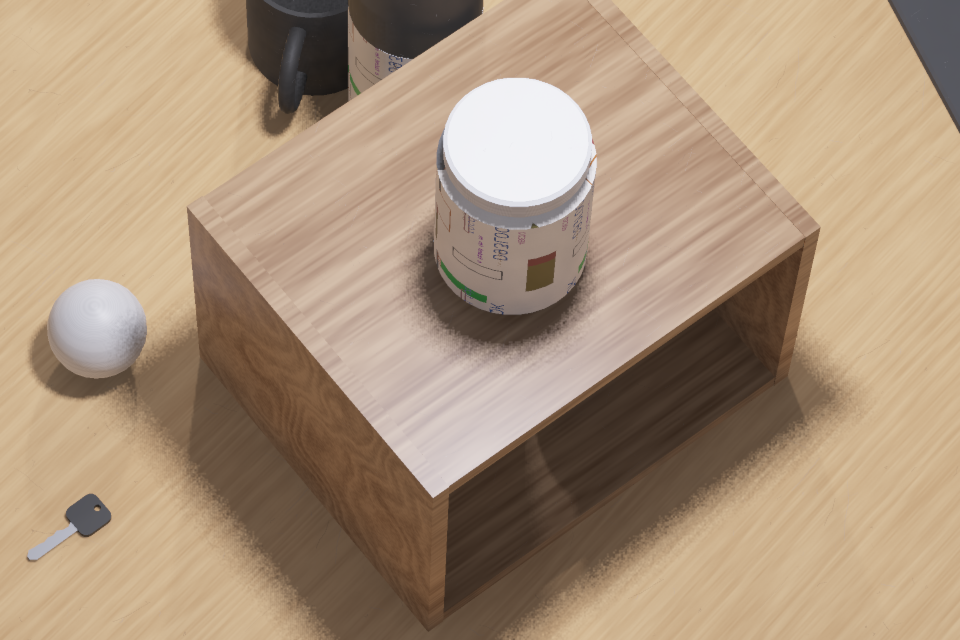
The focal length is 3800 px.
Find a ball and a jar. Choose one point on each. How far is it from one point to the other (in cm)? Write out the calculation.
Ball: at (97, 328), depth ≈ 213.9 cm
Jar: at (514, 196), depth ≈ 190.3 cm
Gap across the image ≈ 24.2 cm
Depth gap = 213.9 - 190.3 = 23.6 cm
Distance = √(gap across the image² + depth gap²) = √(24.2² + 23.6²) = 33.8 cm
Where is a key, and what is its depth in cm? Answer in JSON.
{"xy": [79, 523], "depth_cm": 213.9}
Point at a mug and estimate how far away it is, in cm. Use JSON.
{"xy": [300, 46], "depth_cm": 220.1}
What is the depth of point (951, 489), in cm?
216.7
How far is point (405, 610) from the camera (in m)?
2.124
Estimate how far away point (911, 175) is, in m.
2.260
